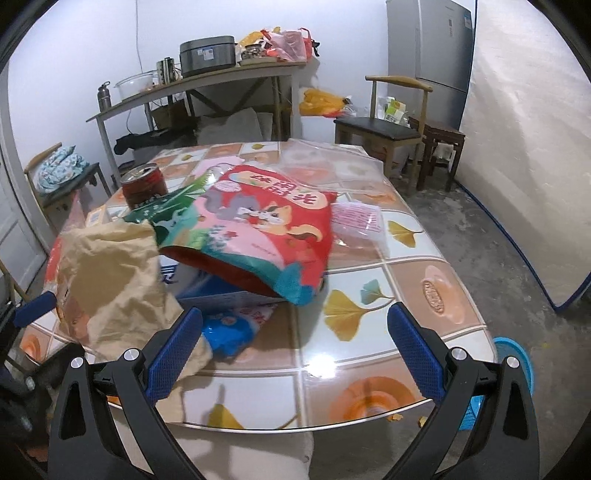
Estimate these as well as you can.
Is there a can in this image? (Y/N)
Y
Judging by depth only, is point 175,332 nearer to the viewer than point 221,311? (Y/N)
Y
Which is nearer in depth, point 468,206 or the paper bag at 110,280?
the paper bag at 110,280
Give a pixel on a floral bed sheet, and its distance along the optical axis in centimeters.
not in view
